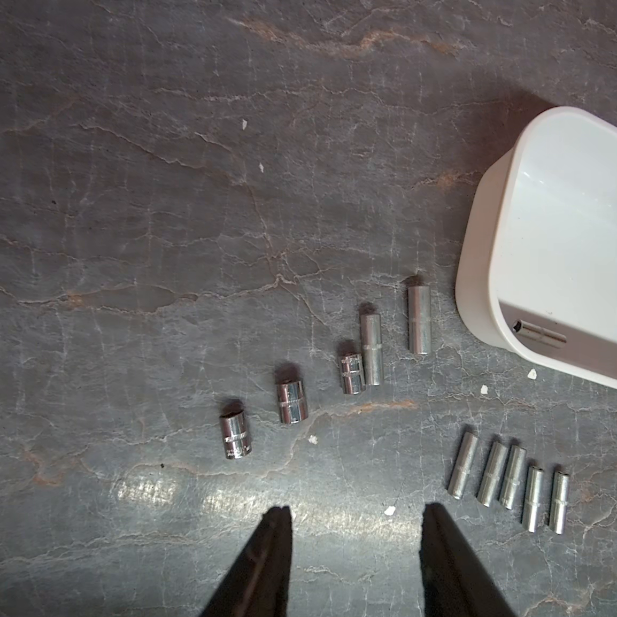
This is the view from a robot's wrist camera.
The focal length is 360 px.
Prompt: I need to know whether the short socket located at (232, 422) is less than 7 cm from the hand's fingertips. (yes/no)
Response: No

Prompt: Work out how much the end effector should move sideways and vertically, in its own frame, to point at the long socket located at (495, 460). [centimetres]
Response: 11.3 to the right / 13.7 down

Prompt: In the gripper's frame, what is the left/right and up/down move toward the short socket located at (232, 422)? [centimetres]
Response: 7.8 to the left / 7.1 down

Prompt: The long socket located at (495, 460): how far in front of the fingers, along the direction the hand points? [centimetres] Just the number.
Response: 14.7

